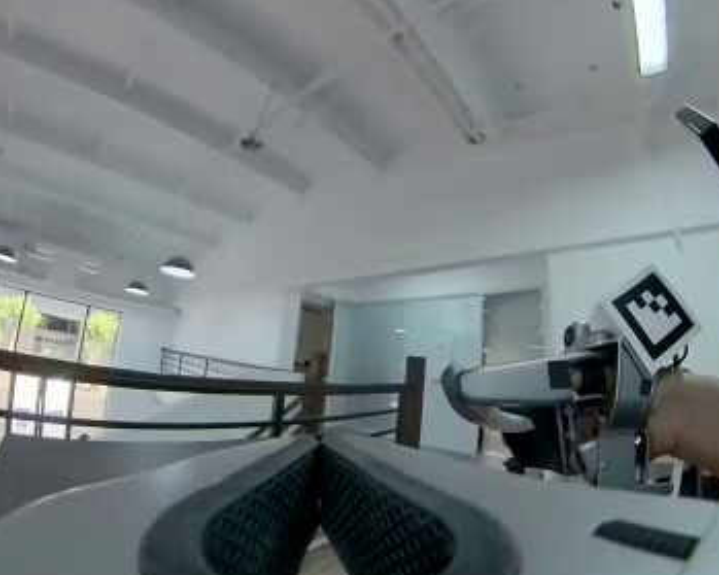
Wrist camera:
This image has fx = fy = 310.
Out of the flat grey tabletop at (75, 470) and the dark metal railing at (178, 384), the one further from the camera is the dark metal railing.
Measured from the camera, the spot at (433, 225) is 11.1ft away.
The depth of the spot at (137, 38) is 6.7ft.
From the look of it, the spot at (604, 182) is 7.9ft from the camera.
